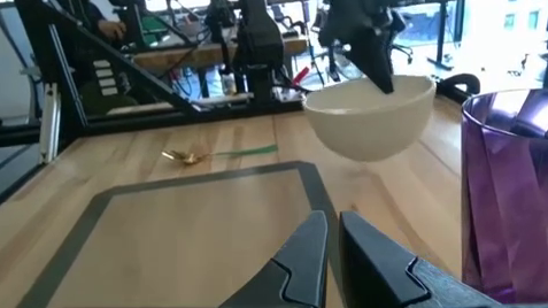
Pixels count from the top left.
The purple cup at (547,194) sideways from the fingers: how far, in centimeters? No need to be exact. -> right 10
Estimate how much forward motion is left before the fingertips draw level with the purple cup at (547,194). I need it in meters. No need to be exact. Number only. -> 0.06
